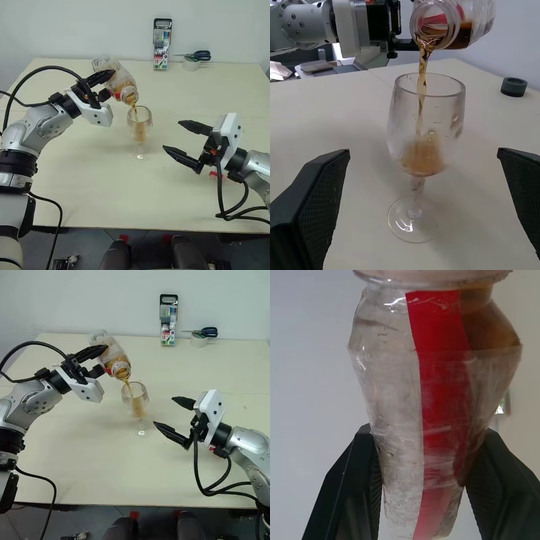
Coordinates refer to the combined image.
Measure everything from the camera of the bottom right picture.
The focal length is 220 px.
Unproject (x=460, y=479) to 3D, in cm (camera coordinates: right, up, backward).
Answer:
(1.9, -2.6, -7.6)

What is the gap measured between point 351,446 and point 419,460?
0.02 meters

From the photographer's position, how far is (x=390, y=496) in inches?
3.24

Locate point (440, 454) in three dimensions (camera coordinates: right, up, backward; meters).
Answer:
(0.011, -0.015, -0.066)

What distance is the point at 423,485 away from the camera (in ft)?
0.24

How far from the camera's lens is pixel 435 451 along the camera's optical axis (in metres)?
0.07

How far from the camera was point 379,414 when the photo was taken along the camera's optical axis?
0.205 ft

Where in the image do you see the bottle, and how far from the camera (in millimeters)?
(393, 411), 61 millimeters

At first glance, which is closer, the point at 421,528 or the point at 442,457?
the point at 442,457

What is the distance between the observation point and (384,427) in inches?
2.54

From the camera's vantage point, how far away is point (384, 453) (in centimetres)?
7.0

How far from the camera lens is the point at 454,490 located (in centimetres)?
7.9

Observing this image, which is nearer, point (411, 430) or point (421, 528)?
point (411, 430)

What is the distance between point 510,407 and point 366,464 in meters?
0.52

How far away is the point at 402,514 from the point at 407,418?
48 millimetres

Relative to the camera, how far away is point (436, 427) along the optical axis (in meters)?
0.06

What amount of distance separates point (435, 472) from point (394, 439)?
0.68 inches
